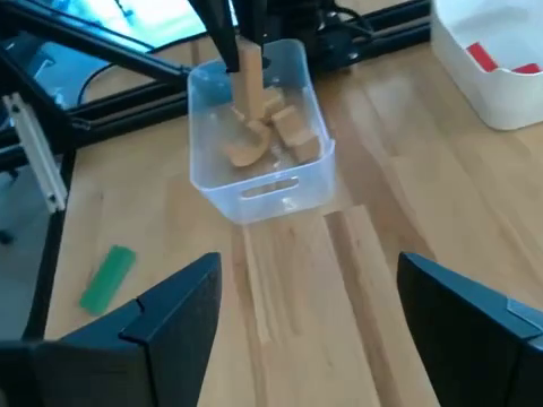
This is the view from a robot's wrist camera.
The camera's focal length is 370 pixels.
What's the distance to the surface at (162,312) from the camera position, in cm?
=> 6.9 cm
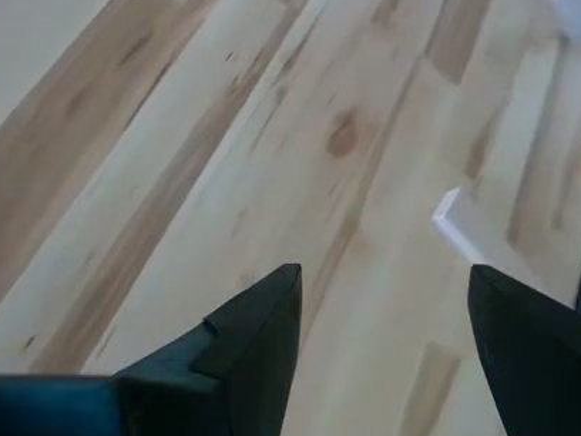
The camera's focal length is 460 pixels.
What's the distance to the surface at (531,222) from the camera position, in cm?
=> 36.1 cm
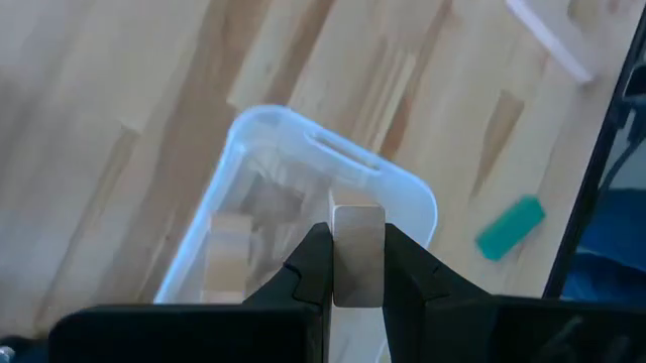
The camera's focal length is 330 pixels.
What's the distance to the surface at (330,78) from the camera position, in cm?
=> 27.4 cm
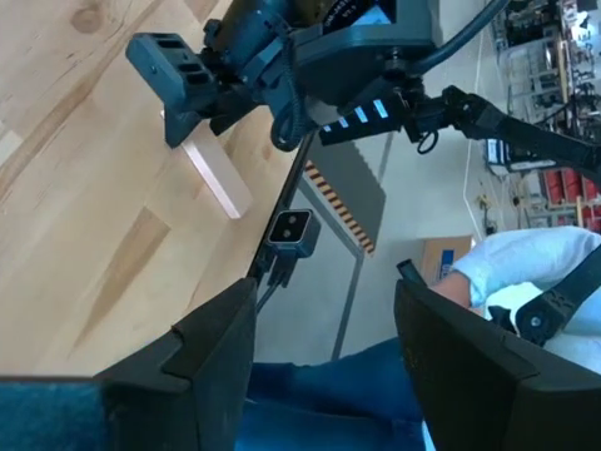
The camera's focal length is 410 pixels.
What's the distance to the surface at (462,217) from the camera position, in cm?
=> 416.0 cm
